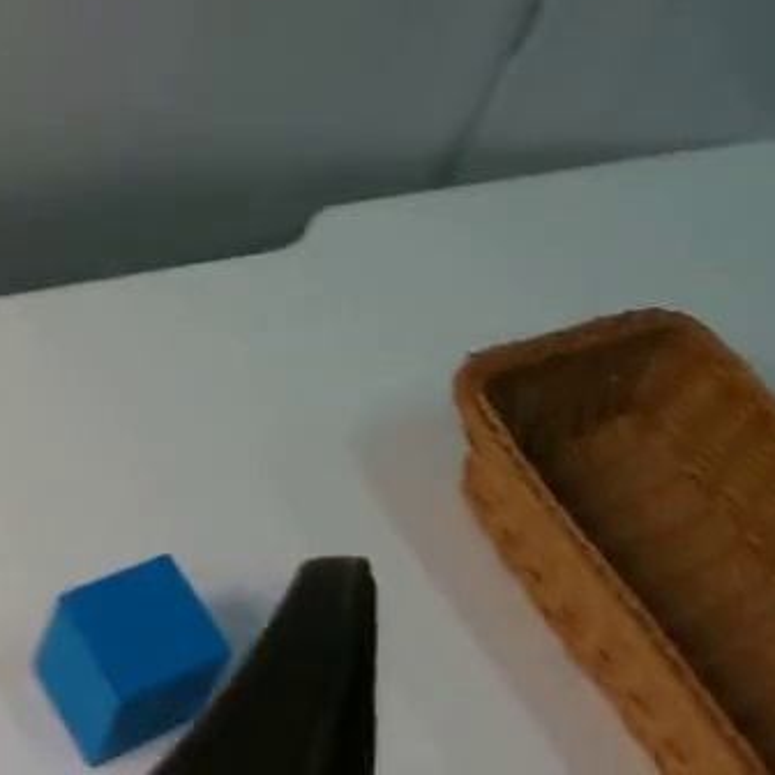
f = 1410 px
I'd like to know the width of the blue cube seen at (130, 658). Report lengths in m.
0.070 metres wide.
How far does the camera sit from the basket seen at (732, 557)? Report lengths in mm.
That's 755 millimetres.
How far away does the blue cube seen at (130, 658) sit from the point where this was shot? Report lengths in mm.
That's 535 millimetres.
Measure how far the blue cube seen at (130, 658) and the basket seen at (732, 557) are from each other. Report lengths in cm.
35.0 centimetres
